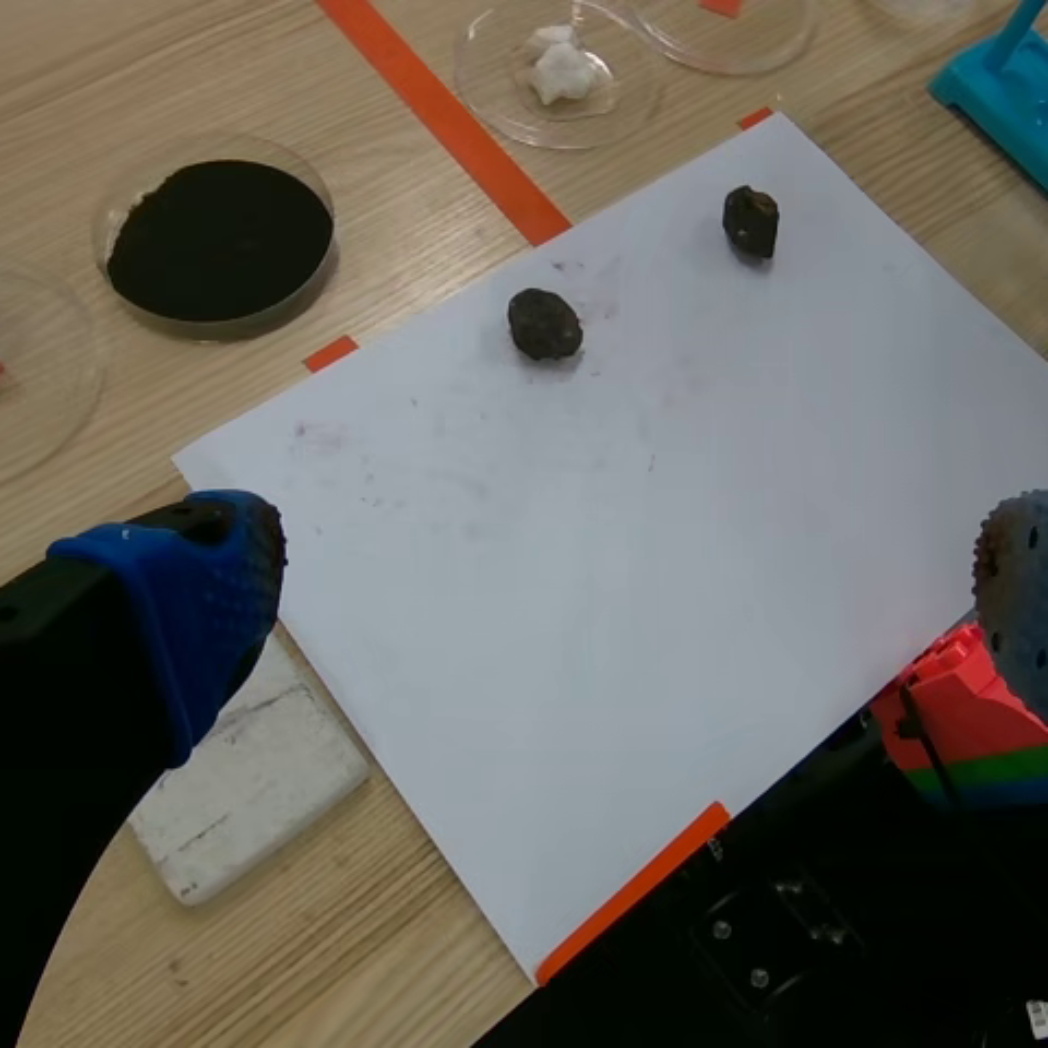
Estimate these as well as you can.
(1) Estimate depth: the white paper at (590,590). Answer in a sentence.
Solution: The z-distance from the camera to the white paper at (590,590) is 29.1 cm.
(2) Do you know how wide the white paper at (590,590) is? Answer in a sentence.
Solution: Width-wise, the white paper at (590,590) comes in at 21.0 cm.
